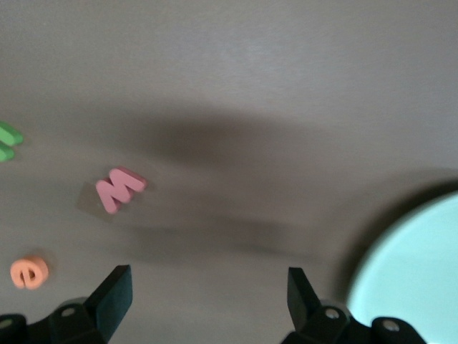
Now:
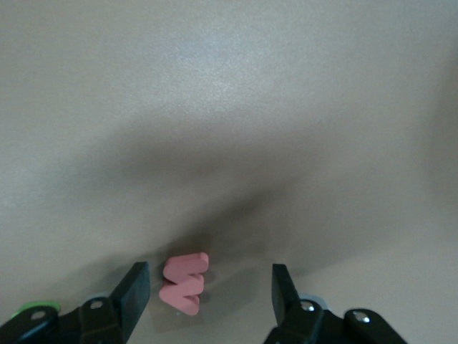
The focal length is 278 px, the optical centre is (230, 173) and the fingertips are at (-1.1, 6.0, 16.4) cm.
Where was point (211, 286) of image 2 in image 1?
[133, 203]
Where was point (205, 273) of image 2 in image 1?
[136, 192]
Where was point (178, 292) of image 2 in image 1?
[110, 191]
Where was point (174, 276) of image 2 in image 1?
[114, 179]
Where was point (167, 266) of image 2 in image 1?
[113, 169]
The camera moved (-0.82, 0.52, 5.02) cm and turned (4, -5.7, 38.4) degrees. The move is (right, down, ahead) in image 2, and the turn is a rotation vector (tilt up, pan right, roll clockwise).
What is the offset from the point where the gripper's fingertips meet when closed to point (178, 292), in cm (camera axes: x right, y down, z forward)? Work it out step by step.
Match in image 1: (110, 191)
Lens distortion: small
Corrected for the turn = (110, 191) rotated by (-4, 5.7, -38.4) degrees = (180, 269)
Parallax in y = 269 - 292 = -23 px
Pixels from centre = 269 - 173 = 96 px
Depth = (focal length × move down - pixels from centre × move ahead) / parallax = (278 × 0.52 - 96 × 5.02) / (-23) = (144.56 - 481.92) / (-23) = -337.36 / (-23) = 14.7 cm
Right of the camera = (x - centre x) × depth / focal length = (178 - 230) × 14.7 / 278 = -2.7 cm
Down from the camera = (y - centre y) × depth / focal length = (292 - 173) × 14.7 / 278 = 6.3 cm
From the fingertips = (right, down, depth) - fingertips = (-2.7, 6.3, 14.7) - (-1.1, 6.0, 16.4) = (-1.6, 0.3, -1.7) cm
Between the fingers? yes
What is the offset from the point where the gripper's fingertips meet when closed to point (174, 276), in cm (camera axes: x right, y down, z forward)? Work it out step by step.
Match in image 1: (114, 179)
Lens distortion: small
Corrected for the turn = (114, 179) rotated by (-4, 5.7, -38.4) degrees = (176, 257)
Parallax in y = 257 - 276 = -19 px
Pixels from centre = 257 - 173 = 84 px
Depth = (focal length × move down - pixels from centre × move ahead) / parallax = (278 × 0.52 - 84 × 5.02) / (-19) = (144.56 - 421.68) / (-19) = -277.12 / (-19) = 14.6 cm
Right of the camera = (x - centre x) × depth / focal length = (174 - 230) × 14.6 / 278 = -2.9 cm
Down from the camera = (y - centre y) × depth / focal length = (276 - 173) × 14.6 / 278 = 5.4 cm
From the fingertips = (right, down, depth) - fingertips = (-2.9, 5.4, 14.6) - (-1.1, 6.0, 16.4) = (-1.8, -0.6, -1.8) cm
Between the fingers? yes
